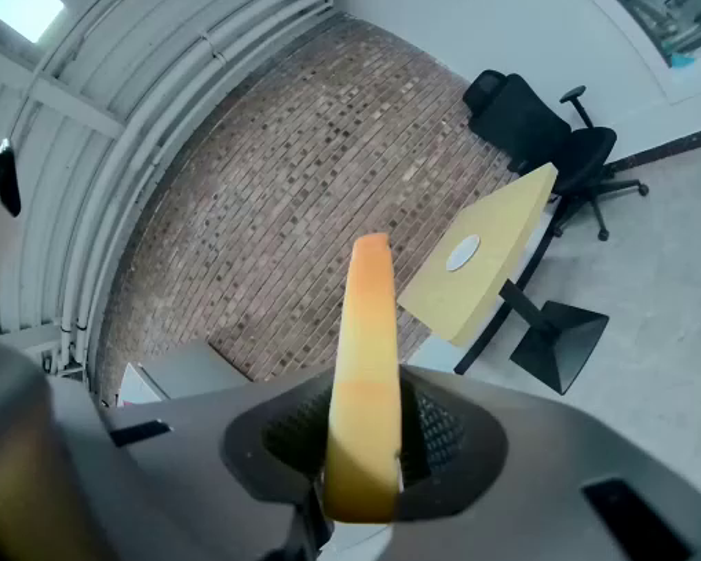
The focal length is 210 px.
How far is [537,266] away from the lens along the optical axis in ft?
3.989

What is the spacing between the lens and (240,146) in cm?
122.5

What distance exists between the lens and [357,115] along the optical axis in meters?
1.185

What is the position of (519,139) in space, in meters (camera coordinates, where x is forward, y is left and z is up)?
(0.986, -1.155, 0.959)

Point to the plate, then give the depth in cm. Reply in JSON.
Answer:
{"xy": [466, 250], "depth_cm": 66.4}

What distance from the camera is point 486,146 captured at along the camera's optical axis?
118.4 cm

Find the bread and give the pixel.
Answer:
(367,375)

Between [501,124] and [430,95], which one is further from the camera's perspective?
[430,95]

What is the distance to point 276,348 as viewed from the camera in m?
1.349

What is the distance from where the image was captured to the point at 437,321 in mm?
571

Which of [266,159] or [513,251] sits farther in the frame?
[266,159]

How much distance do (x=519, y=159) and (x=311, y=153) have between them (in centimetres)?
141.3

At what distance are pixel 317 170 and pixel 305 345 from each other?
1138 mm

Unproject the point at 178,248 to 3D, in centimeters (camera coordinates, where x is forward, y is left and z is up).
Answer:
(130.9, 128.2, 21.7)

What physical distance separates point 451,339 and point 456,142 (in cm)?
142.7

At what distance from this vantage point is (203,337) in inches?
53.68

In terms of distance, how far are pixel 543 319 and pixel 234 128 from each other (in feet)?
7.315

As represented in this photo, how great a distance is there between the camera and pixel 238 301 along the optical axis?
4.349 ft

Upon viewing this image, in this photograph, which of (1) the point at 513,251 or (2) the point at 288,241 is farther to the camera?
(2) the point at 288,241
